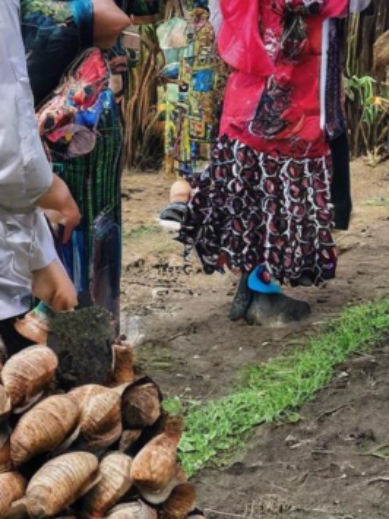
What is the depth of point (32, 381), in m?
1.290
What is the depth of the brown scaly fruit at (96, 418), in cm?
129.9
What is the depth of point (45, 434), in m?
1.252
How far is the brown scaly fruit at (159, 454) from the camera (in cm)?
128.7
